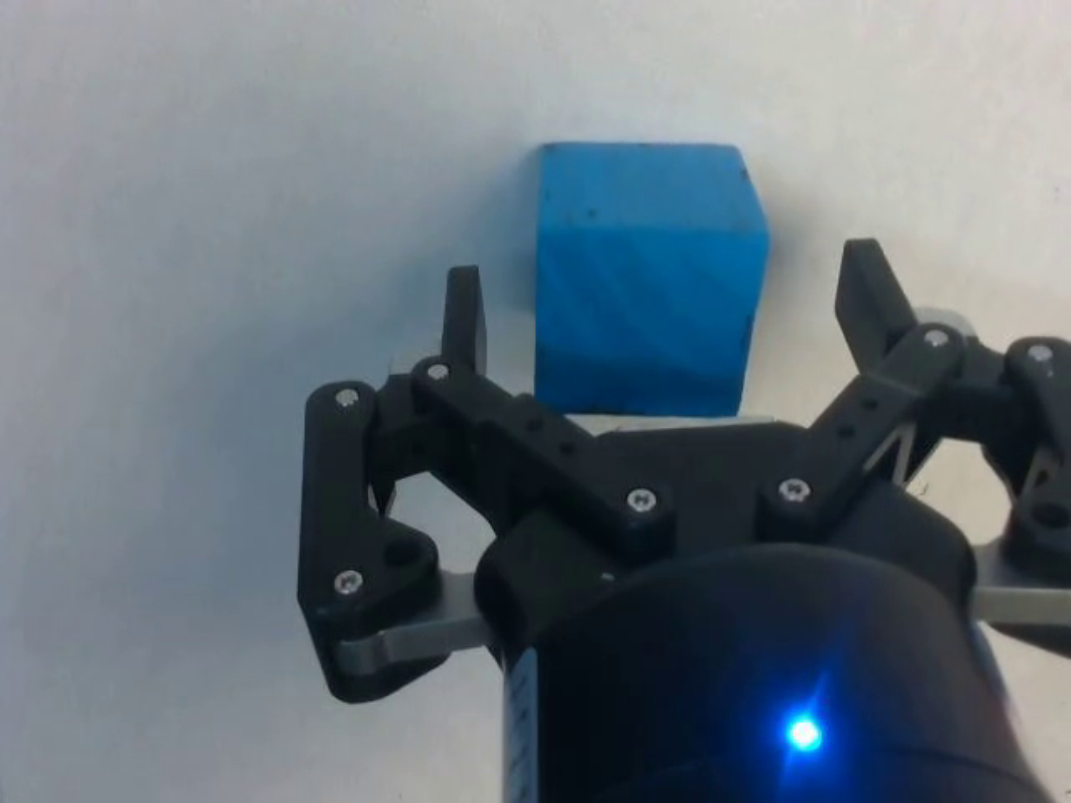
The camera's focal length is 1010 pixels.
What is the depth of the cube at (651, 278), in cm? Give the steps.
True span ≈ 4.9 cm
Edges: (535, 276), (763, 281)
Apparent span = √((763 − 535)² + (281 − 276)²) = 228 px
Depth = focal length × true span / apparent span = 1010 × 4.9 / 228 = 21.7 cm
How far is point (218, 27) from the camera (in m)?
0.24
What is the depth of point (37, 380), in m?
0.30
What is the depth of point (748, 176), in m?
0.24
